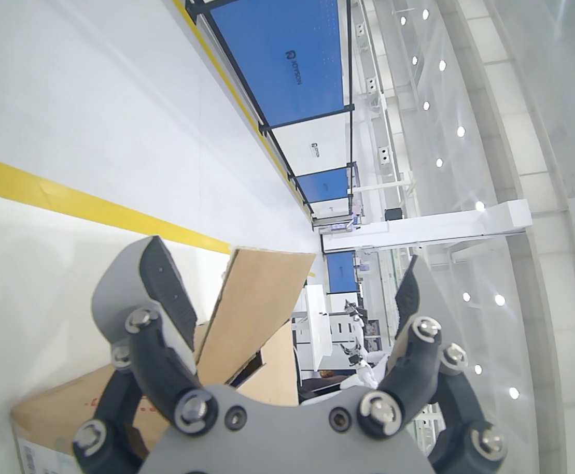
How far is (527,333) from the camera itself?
4.252 meters

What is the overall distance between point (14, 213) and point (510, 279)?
6.274 meters

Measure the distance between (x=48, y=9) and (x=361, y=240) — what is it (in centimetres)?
594.2

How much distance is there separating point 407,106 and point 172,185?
641.6cm

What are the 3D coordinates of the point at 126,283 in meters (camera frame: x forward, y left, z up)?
(0.083, 0.055, -0.016)

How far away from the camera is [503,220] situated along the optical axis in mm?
4307

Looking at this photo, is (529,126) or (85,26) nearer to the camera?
(85,26)

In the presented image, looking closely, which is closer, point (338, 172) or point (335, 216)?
point (338, 172)

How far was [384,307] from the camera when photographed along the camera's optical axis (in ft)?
22.152

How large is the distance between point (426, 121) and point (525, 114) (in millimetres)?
2092

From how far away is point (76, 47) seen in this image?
90.2cm

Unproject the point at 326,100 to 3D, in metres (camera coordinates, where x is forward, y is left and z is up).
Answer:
(2.610, -0.411, 1.438)

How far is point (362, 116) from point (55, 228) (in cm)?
685.4

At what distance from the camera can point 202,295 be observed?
446mm

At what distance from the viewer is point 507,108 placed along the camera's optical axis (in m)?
4.117

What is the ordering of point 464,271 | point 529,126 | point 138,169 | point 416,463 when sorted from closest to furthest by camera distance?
point 416,463, point 138,169, point 529,126, point 464,271

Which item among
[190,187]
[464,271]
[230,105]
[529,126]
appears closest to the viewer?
[190,187]

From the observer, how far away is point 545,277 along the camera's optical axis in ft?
12.639

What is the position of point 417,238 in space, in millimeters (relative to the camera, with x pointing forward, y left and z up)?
(5343, -2818, -22)

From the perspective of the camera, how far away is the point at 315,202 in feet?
17.376

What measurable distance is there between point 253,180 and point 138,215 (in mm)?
1686

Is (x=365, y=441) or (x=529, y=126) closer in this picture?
(x=365, y=441)

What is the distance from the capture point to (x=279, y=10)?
5.733 ft
